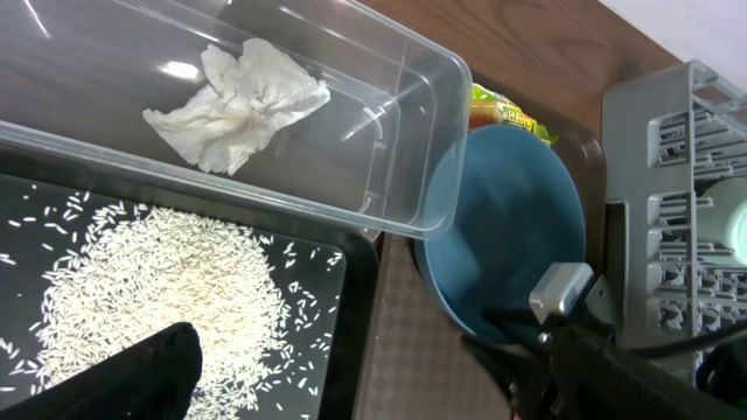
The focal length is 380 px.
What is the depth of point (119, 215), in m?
0.25
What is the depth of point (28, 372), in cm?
22.3
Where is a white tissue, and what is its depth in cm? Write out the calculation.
Position in the image: (260, 93)
Edge pixels: (184, 157), (286, 55)
Apparent size = sqrt((286 - 184)^2 + (157 - 55)^2) = 144 px
Actual size: about 10.2 cm
Distance = focal length * actual size / apparent size = 380 * 10.2 / 144 = 26.9 cm
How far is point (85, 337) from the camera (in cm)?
23.6
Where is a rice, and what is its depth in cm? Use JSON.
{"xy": [167, 268], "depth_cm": 25.9}
